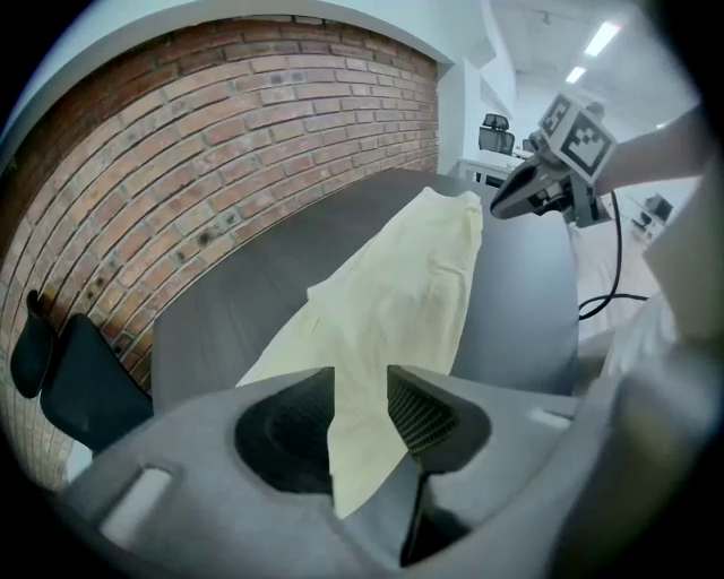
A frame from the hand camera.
### How much extra depth does pixel (492,238) have over the pants at (396,295)? Report lengths in centimetres. Return JSON.
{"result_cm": 6.1}

### In three-dimensional space, how far apart are pixel (394,340) and the pants at (396,295)? Report lengths in centimetres. Return JSON.
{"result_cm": 7.6}

### Report the depth value at pixel (261,398). Report lengths in centimetres. Return JSON.
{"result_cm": 6.2}

### Where along the depth axis is pixel (394,340), counting from the camera? Report lengths in centimetres. Return JSON.
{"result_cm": 22.3}

